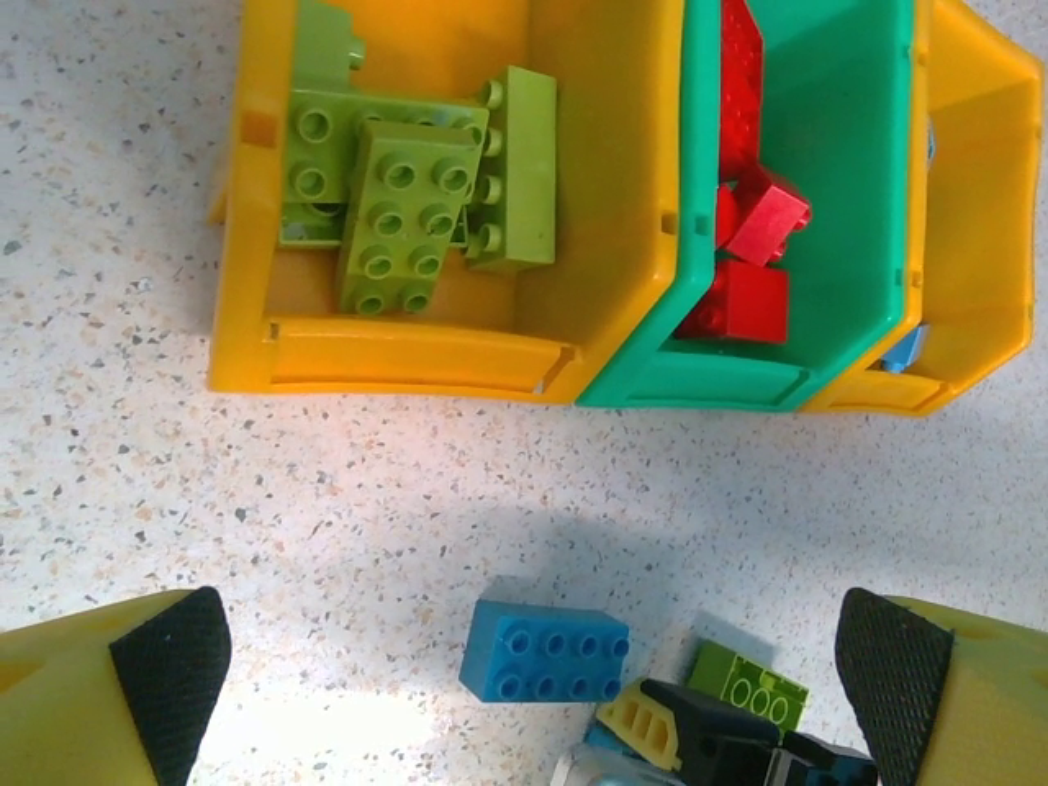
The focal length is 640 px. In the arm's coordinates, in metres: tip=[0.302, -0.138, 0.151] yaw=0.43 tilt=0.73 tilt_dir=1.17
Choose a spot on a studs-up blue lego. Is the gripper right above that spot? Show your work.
Studs-up blue lego: at (529, 654)
Where the gripper would land: (303, 492)
Error right in the picture: about 0.077 m
Error up in the picture: about -0.064 m
Picture right, in the arm's axes = (cos(yaw), sin(yaw)) = (cos(0.43), sin(0.43)) = (0.909, 0.417)
Picture up, in the arm's axes = (-sin(yaw), cos(yaw)) = (-0.417, 0.909)
Move = error right * picture right + error up * picture up = 0.077 * (0.909, 0.417) + (-0.064) * (-0.417, 0.909) = (0.097, -0.026) m
Target = tip + move = (0.302, -0.138) + (0.097, -0.026) = (0.399, -0.164) m
Length of the move = sqrt(0.097^2 + (-0.026)^2) = 0.100 m
Lined up (within 0.02 m)? 0.100 >= 0.02, so no
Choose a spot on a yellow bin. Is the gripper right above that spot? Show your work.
Yellow bin: at (980, 82)
Where the gripper would land: (303, 492)
Error right in the picture: about 0.311 m
Error up in the picture: about 0.186 m
Picture right, in the arm's axes = (cos(yaw), sin(yaw)) = (cos(0.43), sin(0.43)) = (0.909, 0.417)
Picture up, in the arm's axes = (-sin(yaw), cos(yaw)) = (-0.417, 0.909)
Move = error right * picture right + error up * picture up = 0.311 * (0.909, 0.417) + 0.186 * (-0.417, 0.909) = (0.205, 0.299) m
Target = tip + move = (0.302, -0.138) + (0.205, 0.299) = (0.507, 0.161) m
Length of the move = sqrt(0.205^2 + 0.299^2) = 0.363 m
Lined up (within 0.02 m)? 0.363 >= 0.02, so no
